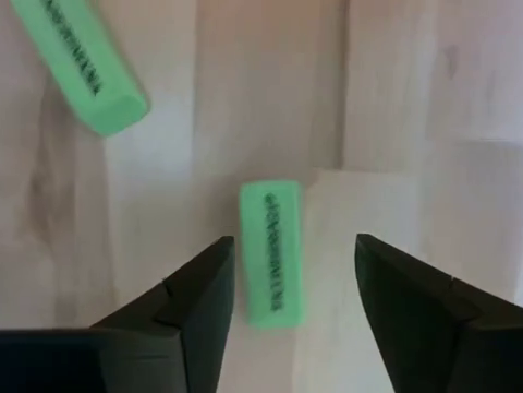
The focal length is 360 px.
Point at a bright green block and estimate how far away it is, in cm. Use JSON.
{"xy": [101, 92], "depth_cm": 12.2}
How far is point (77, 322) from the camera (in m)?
0.142
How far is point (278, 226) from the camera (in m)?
0.131
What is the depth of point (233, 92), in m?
0.133
